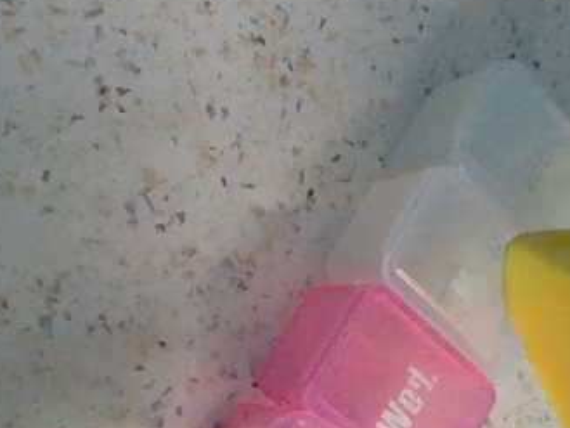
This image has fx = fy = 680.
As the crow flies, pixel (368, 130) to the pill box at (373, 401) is 0.063 m.
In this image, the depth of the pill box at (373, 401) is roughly 0.124 m.
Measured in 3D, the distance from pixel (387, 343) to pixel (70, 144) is 0.069 m.
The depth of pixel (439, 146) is 0.146 m.
